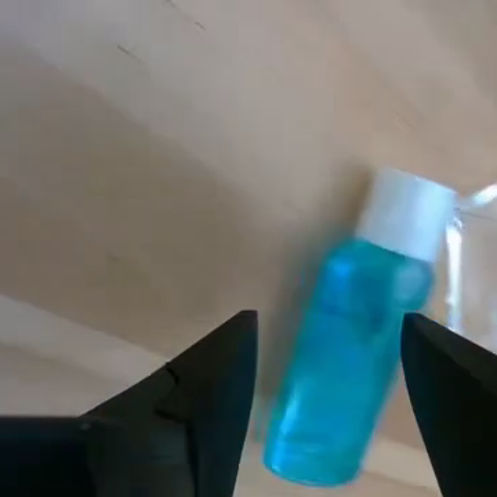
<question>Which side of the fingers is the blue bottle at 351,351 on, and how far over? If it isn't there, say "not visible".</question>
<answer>0.6cm right</answer>
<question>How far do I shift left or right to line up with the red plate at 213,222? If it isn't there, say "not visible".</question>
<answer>not visible</answer>
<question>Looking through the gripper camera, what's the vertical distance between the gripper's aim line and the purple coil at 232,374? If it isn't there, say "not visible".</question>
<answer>not visible</answer>
